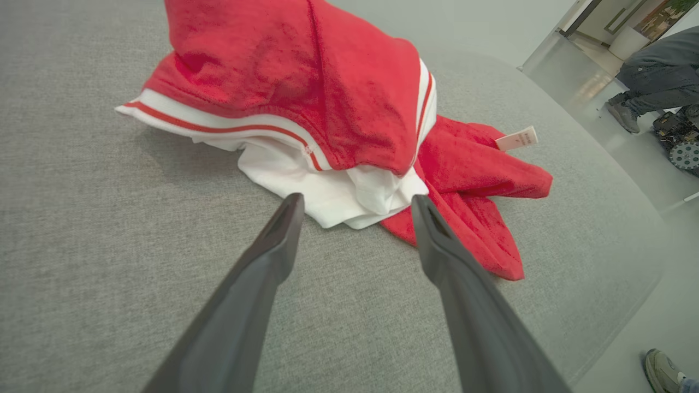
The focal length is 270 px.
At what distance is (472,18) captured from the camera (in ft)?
2.617

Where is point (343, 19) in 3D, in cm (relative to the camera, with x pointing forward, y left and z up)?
(14.1, 0.3, 8.9)

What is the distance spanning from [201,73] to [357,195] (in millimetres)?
107

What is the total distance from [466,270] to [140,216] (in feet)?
0.538

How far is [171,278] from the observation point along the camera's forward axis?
133 mm

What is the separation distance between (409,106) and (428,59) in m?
0.331

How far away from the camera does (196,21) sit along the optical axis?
0.377ft

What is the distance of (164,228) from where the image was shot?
0.475 ft

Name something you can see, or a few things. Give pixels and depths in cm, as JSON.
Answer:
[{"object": "garment", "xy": [306, 71], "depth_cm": 13.7}]

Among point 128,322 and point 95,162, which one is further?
point 95,162

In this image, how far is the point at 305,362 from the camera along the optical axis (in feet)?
0.447

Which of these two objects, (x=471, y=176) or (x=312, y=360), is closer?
(x=312, y=360)

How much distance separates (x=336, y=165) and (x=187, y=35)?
97mm

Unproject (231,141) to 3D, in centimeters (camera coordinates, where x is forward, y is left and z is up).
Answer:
(16.2, 7.2, 2.7)

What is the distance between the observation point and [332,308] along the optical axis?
0.154m

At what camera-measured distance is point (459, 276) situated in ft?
0.236

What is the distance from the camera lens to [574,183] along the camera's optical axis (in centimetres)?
33.9

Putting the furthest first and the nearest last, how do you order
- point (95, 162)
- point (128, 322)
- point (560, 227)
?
point (560, 227)
point (95, 162)
point (128, 322)
